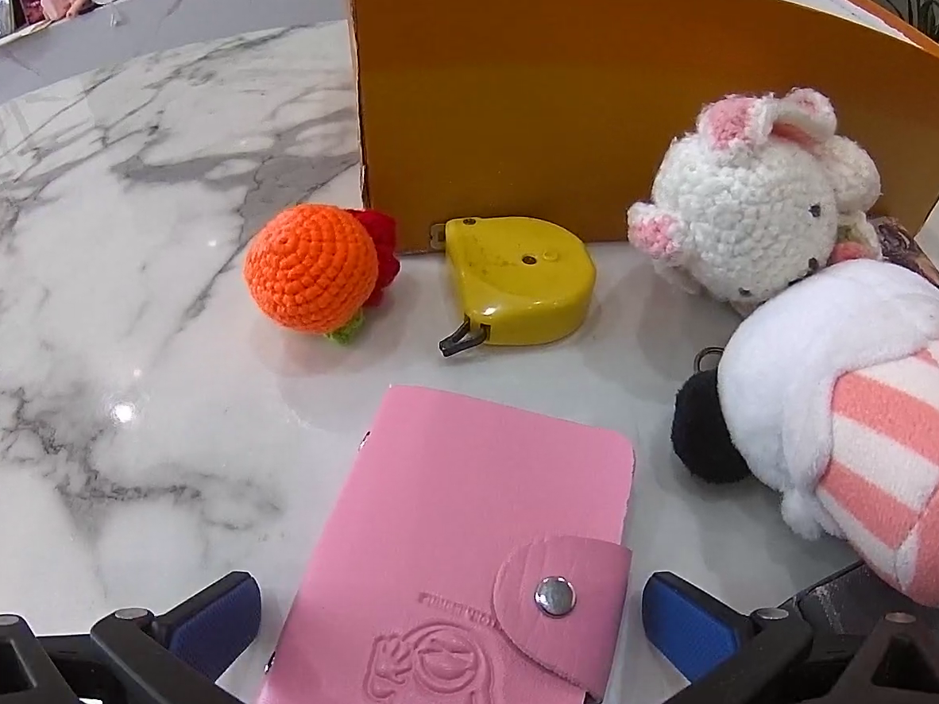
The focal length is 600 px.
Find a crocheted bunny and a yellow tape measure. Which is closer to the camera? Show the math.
Crocheted bunny: at (747, 212), depth: about 12.6 cm
Yellow tape measure: at (520, 284), depth: about 17.9 cm
Comparison: 12.6 < 17.9
Answer: crocheted bunny
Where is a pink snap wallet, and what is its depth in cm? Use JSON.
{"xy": [469, 570], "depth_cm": 13.1}
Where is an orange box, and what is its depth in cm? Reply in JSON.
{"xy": [612, 109], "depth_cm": 16.6}
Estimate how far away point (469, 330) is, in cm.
18.2
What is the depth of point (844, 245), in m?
0.146
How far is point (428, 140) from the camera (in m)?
0.171
